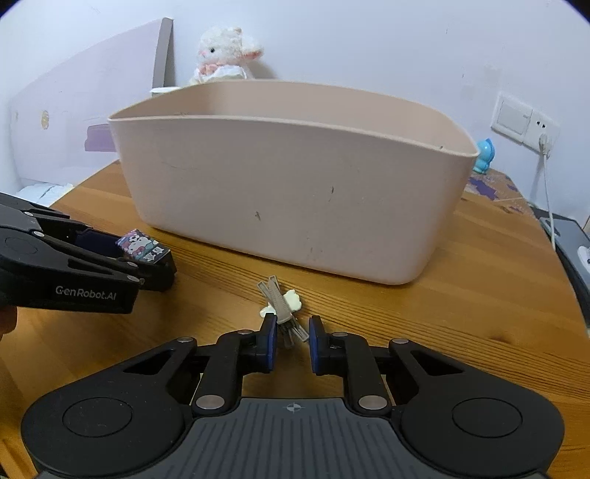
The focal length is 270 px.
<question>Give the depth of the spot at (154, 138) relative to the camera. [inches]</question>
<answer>6.1 in, roughly.</answer>
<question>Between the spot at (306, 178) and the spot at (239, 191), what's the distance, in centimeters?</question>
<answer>Just about 4.6 cm.</answer>
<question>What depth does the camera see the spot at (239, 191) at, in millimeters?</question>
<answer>Its depth is about 168 mm.</answer>
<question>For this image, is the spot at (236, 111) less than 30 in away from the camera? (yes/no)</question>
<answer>Yes.</answer>
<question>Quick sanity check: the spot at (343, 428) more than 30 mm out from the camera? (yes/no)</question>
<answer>Yes.</answer>
